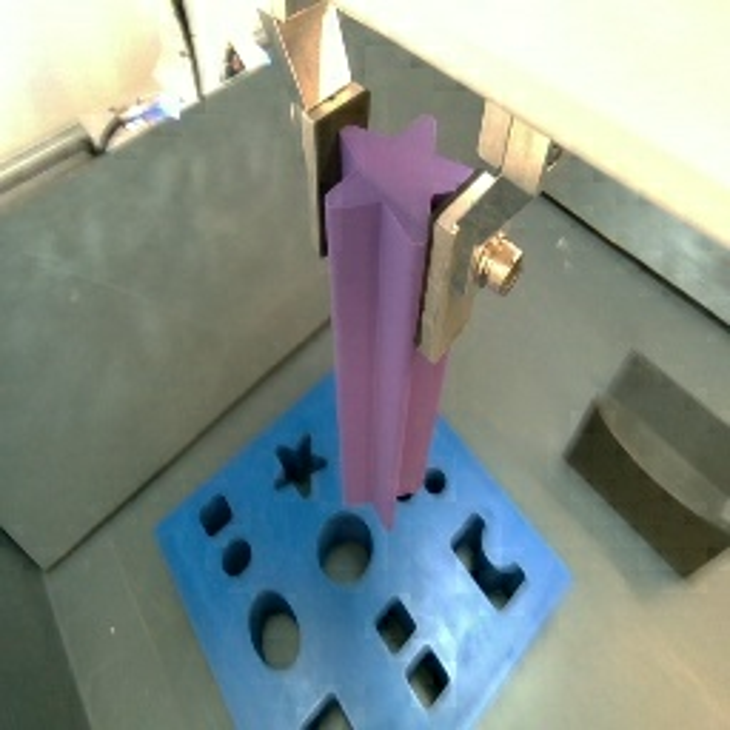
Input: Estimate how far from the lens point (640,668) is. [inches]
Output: Around 13.1in.
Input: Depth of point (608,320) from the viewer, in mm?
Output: That's 489mm.
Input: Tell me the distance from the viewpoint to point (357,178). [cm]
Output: Around 13.4cm.
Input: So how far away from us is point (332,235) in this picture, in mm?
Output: I'd say 133mm.
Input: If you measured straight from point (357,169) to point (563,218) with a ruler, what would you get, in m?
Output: roughly 0.520m
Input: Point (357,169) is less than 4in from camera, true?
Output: nope
